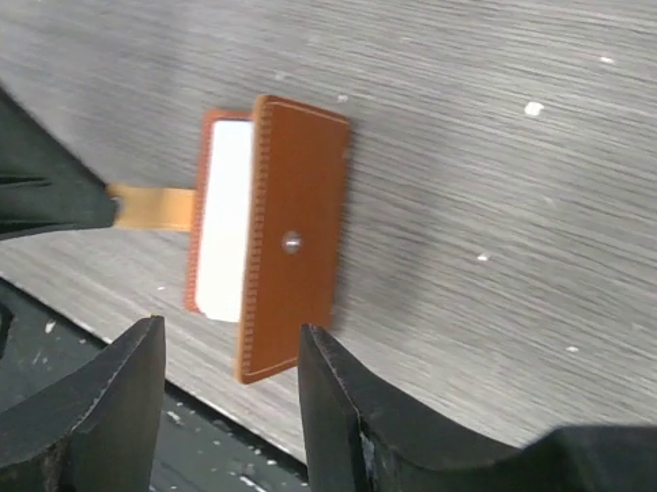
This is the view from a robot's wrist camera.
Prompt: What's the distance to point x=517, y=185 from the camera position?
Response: 25.4 centimetres

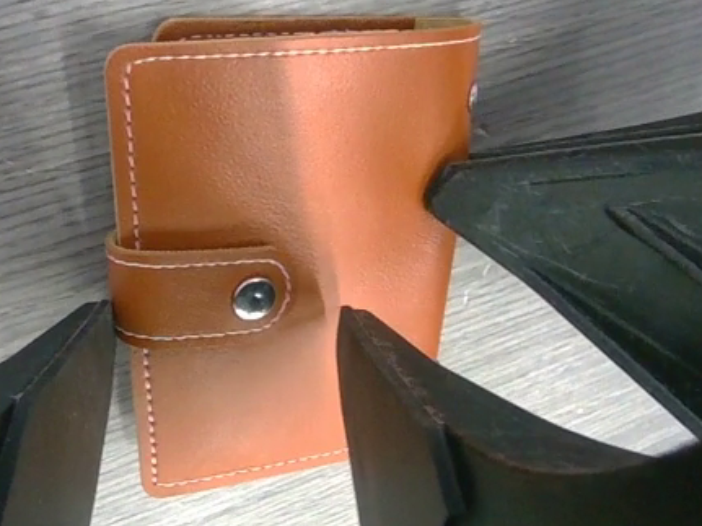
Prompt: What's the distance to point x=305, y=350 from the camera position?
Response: 16.2 centimetres

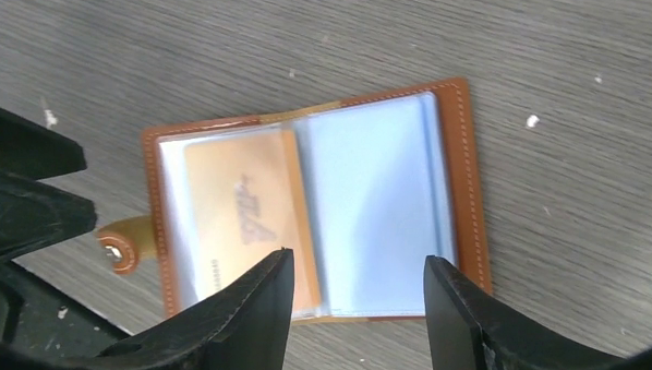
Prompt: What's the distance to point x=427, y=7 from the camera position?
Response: 20.8 centimetres

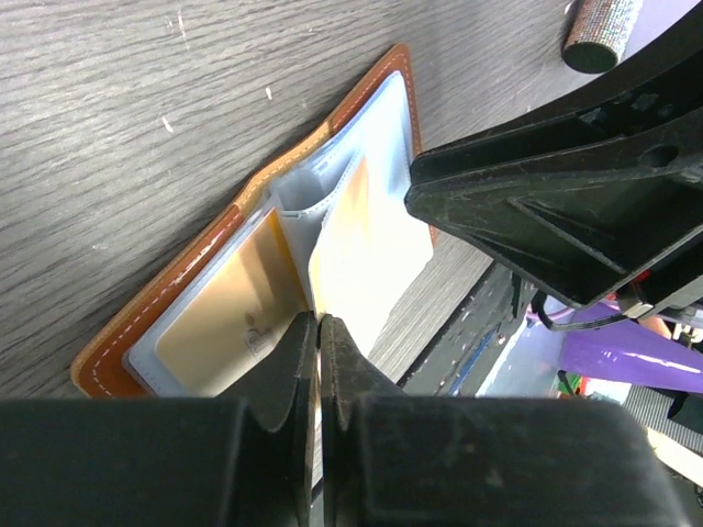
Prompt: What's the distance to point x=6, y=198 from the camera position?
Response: 8.5 centimetres

